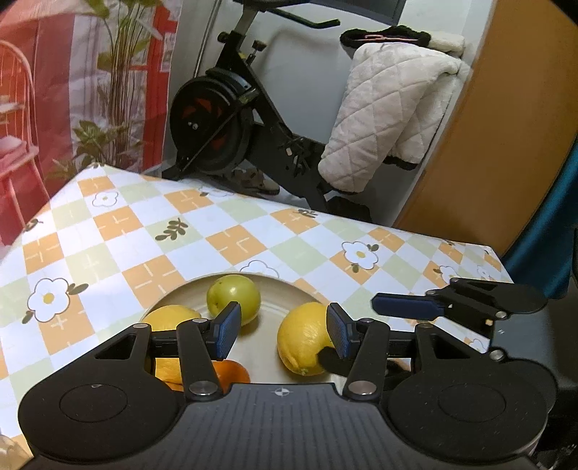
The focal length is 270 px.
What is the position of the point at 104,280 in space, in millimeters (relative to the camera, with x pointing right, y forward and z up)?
(-181, 231, -36)

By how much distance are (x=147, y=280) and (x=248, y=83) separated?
0.932 meters

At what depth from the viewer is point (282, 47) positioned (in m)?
1.007

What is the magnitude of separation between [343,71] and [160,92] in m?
0.751

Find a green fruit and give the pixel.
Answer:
(234, 298)

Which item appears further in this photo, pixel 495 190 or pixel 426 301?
pixel 495 190

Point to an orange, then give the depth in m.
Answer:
(231, 372), 0.172 m

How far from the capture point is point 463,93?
16.78 inches

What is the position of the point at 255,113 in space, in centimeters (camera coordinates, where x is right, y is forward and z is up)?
(-10.8, 102.0, 54.1)

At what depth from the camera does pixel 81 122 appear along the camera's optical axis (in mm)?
547

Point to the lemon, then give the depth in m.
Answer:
(305, 338), 0.190 m

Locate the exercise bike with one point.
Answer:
[231,119]

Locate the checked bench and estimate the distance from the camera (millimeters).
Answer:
[145, 250], 276 millimeters

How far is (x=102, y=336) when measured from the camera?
190 millimetres

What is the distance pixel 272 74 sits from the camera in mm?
1104

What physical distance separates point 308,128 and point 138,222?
1.078 meters

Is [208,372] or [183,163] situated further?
[183,163]

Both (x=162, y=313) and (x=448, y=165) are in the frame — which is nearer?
(x=162, y=313)

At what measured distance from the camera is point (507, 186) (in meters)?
0.453

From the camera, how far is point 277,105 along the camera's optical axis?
1.189 meters

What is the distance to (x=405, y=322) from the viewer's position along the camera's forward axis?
0.294 meters

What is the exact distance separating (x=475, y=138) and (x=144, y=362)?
653mm
